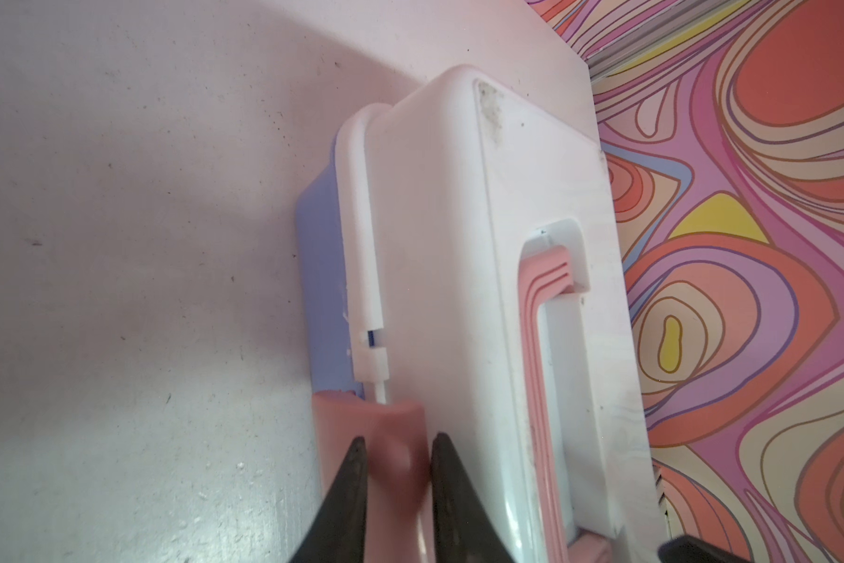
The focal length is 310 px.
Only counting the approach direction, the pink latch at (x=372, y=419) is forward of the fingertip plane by 8 mm.
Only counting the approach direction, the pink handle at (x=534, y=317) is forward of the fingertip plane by 36 mm.
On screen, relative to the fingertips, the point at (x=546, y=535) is lower.
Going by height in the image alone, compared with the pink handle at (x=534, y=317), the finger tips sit lower.
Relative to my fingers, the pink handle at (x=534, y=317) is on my right.
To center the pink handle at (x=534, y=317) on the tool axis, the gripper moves 51 mm to the right and 23 mm up.
